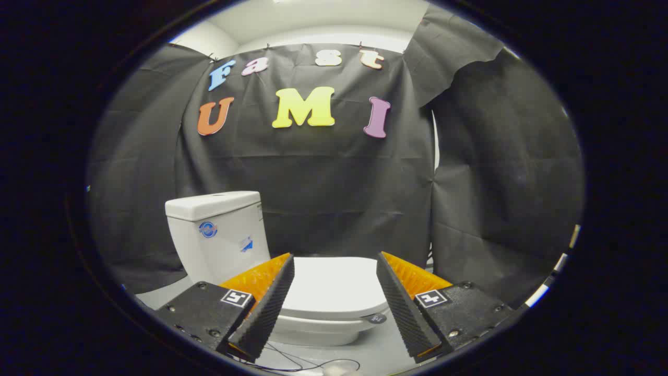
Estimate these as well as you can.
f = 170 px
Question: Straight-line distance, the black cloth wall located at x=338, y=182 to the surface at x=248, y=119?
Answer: about 32.7 in

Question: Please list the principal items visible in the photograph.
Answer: Toilet, colourful letters, black cloth, gripper jaws

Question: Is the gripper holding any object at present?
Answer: No, the gripper's jaws are open and are not holding anything.

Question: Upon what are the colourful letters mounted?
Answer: The colourful letters are mounted on the black cloth backdrop.

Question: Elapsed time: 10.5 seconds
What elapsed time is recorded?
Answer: The recorded elapsed time is 10.5 seconds.

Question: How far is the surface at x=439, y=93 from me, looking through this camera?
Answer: about 25.4 in

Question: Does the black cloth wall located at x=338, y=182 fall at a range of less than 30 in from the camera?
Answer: no

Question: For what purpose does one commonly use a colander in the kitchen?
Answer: A colander is commonly used to drain water from foods such as pasta or washed vegetables.

